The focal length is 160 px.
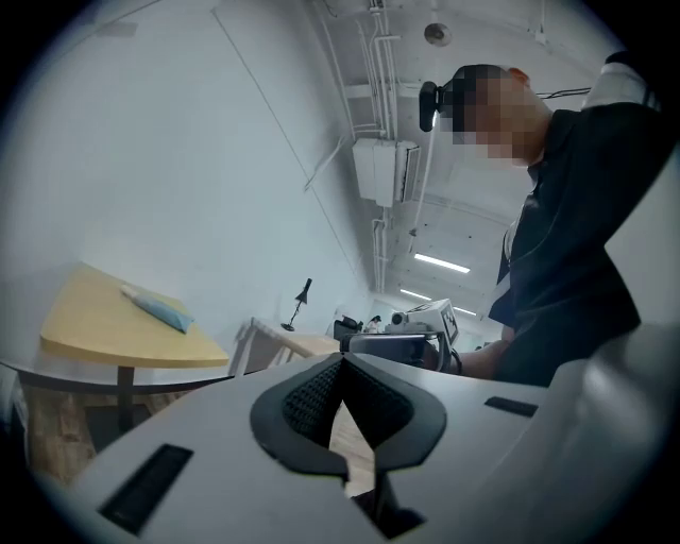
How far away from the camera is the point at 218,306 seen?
3.285 ft

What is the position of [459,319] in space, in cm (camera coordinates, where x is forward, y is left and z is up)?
(571.7, -504.5, -196.6)

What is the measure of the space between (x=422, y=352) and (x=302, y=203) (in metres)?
1.638

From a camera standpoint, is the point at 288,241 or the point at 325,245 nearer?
the point at 288,241

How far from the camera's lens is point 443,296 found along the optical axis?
5.579m

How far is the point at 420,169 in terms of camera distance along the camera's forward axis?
2.063 meters

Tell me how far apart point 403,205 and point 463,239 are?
1624mm

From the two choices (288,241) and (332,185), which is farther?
(332,185)

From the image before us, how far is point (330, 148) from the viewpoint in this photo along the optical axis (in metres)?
1.601

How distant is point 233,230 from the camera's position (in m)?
0.969

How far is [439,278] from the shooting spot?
553.3 cm

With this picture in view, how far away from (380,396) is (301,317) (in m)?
2.224

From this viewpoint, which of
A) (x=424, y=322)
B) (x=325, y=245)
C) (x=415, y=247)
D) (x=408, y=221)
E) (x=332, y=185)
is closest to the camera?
(x=424, y=322)

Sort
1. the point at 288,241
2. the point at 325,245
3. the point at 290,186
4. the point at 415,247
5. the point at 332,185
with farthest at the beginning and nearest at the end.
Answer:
the point at 415,247, the point at 325,245, the point at 332,185, the point at 288,241, the point at 290,186

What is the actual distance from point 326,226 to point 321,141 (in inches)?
40.50

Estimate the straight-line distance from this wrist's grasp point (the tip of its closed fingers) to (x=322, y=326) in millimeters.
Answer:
3072

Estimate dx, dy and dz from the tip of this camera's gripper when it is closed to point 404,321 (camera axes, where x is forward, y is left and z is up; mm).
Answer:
(134, -97, -26)

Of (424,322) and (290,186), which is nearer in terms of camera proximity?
(424,322)

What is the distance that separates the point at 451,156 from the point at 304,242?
229.6cm

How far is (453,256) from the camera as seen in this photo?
12.521ft

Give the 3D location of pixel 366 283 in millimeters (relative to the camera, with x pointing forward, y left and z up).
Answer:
(5348, -888, -353)

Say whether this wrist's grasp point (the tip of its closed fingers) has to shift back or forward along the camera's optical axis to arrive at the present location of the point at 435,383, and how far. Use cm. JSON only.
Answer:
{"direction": "back", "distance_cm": 4.8}

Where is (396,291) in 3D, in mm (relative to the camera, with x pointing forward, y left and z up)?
(6491, -2395, -797)

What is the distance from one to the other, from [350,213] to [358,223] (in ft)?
1.849

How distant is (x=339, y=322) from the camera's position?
2.669 metres

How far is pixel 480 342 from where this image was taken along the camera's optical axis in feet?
16.894

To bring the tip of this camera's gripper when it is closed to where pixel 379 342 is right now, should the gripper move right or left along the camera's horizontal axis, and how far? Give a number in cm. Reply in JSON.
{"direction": "right", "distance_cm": 3.8}
